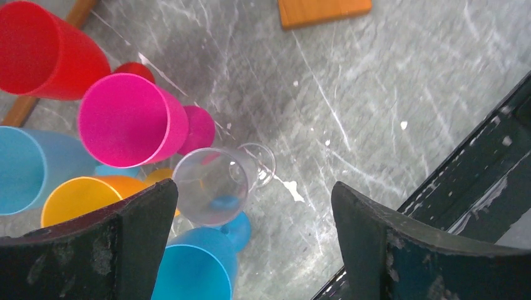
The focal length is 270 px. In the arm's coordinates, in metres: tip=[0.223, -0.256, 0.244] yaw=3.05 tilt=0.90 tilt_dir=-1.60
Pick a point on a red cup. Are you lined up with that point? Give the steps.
Red cup: pixel (37, 60)
Where the gripper would land if lowered straight down: (274, 166)
Offset right in the image ≈ -0.243 m
Offset up in the image ≈ 0.111 m
Image right, in the arm's axes = (cos(yaw), sin(yaw)) = (cos(3.05), sin(3.05)) = (-0.996, 0.091)
Image up, in the arm's axes = (-sin(yaw), cos(yaw)) = (-0.091, -0.996)
Move = offset right * image right + offset up * image up = -0.243 * (-0.996, 0.091) + 0.111 * (-0.091, -0.996) = (0.232, -0.133) m
Goal = tip + move = (0.223, -0.256) + (0.232, -0.133) = (0.455, -0.389) m
Length of the move = sqrt(0.232^2 + (-0.133)^2) = 0.267 m
Lined up (within 0.02 m)? 0.267 >= 0.02, so no
